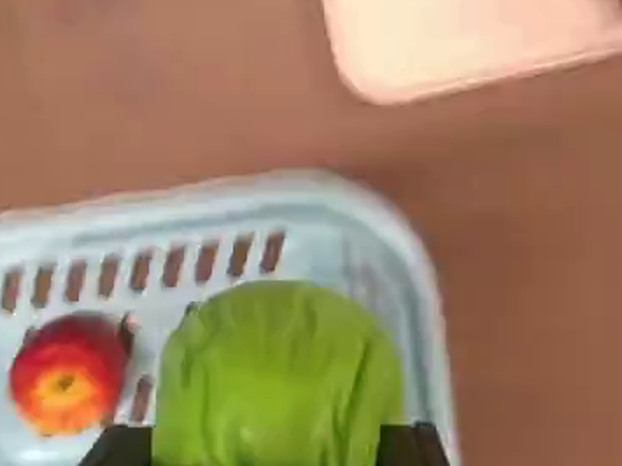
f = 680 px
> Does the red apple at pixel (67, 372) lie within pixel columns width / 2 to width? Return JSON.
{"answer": "no"}
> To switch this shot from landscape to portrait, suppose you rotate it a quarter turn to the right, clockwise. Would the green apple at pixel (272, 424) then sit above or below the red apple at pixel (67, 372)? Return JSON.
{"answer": "below"}
